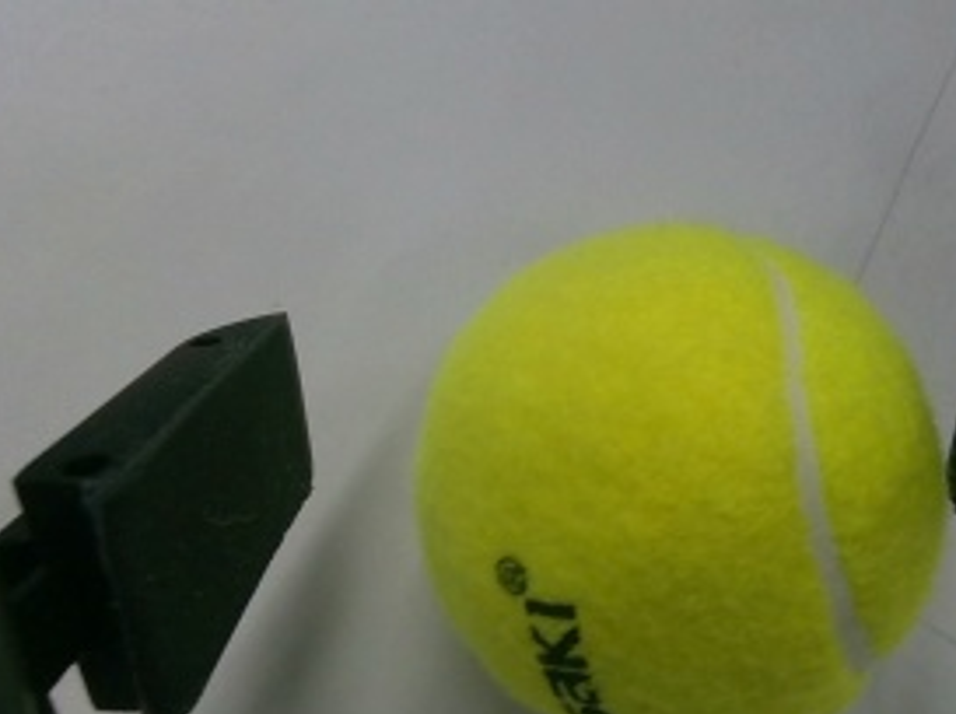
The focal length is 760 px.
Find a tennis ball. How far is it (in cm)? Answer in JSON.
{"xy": [681, 498], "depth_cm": 6.9}
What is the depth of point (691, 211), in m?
0.166
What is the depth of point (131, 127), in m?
0.143
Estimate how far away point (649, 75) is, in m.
0.181
